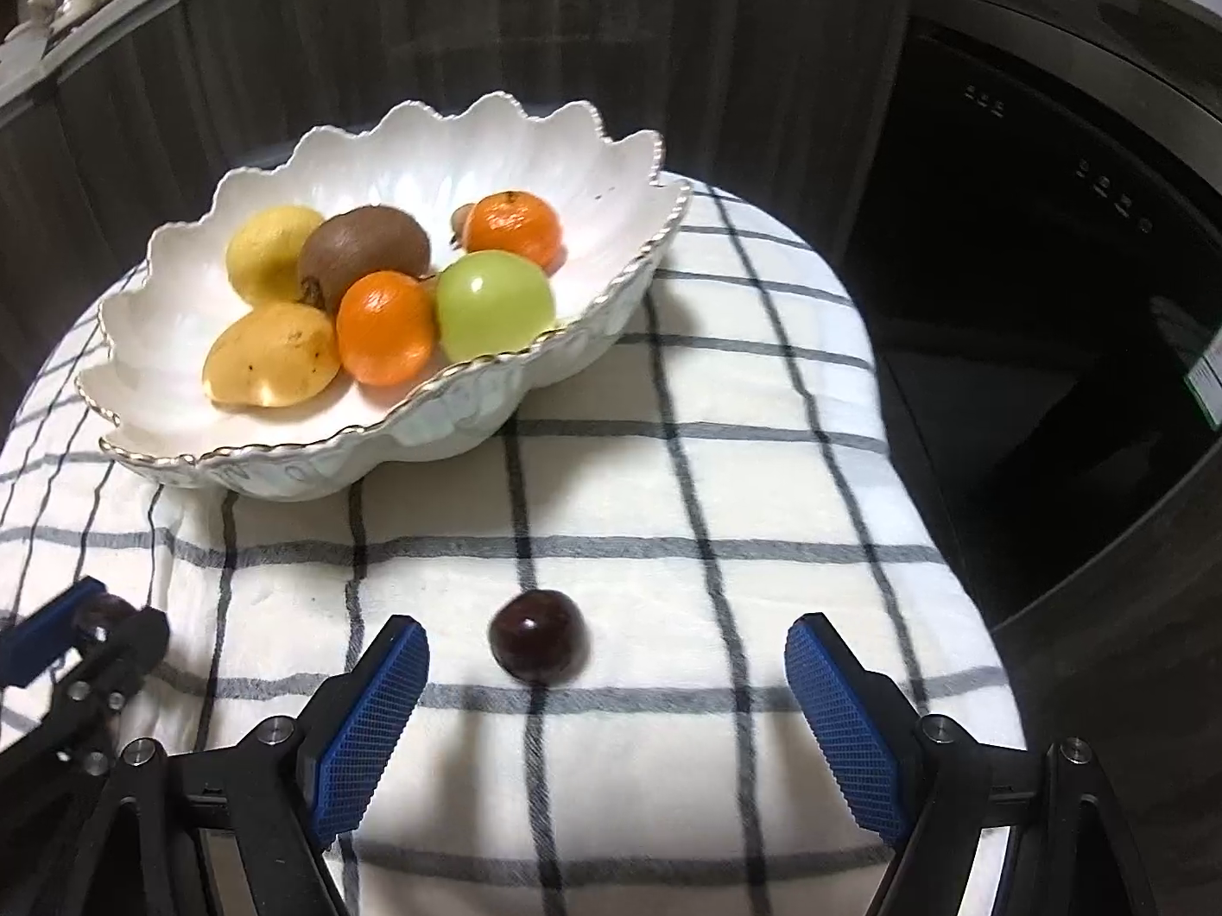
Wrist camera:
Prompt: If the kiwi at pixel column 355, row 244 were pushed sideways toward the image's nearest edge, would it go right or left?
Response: Left.

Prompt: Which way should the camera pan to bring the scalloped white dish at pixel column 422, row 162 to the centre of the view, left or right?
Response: Left.

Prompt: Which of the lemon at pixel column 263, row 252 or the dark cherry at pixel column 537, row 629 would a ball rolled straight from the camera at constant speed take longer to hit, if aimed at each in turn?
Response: The lemon.

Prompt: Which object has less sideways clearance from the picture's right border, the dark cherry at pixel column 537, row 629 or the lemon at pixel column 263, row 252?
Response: The dark cherry.

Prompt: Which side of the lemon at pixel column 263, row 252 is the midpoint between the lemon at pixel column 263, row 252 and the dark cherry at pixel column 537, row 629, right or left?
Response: Right.

